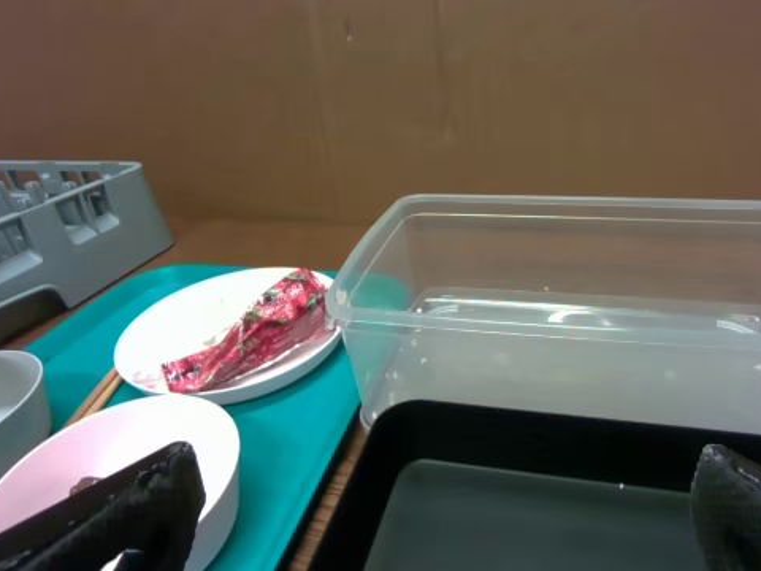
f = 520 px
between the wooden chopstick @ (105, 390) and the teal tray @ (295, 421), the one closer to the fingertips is the teal tray.
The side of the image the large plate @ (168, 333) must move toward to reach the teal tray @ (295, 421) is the right.
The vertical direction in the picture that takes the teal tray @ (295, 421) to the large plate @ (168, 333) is up.
